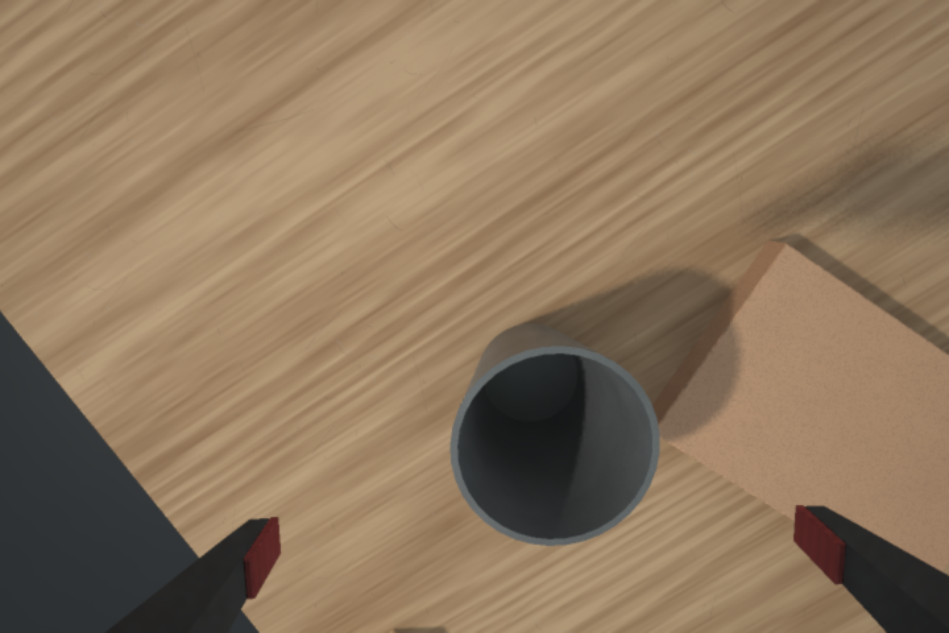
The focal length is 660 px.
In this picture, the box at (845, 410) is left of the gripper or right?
The box at (845, 410)? right.
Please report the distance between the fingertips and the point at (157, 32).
Distance is 33.6 centimetres.
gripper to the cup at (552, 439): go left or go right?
Right, that's it.
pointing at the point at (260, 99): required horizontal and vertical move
The move is 12.4 centimetres left and 11.3 centimetres up.
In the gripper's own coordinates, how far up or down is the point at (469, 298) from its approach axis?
0.7 centimetres up in the tool frame.
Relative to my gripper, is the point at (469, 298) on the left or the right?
From what I can see, left.
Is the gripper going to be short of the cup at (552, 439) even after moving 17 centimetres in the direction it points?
yes
